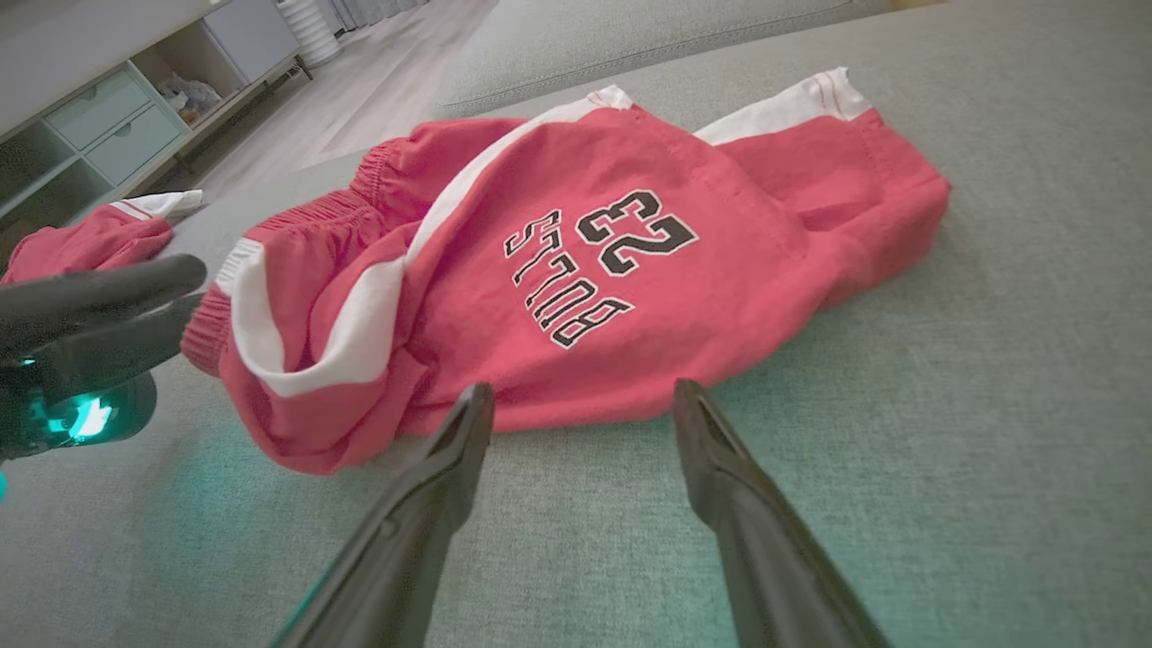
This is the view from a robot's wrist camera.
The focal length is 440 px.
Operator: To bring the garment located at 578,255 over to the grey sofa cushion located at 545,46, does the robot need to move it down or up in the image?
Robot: up
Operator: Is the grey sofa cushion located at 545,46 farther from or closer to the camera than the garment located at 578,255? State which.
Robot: farther
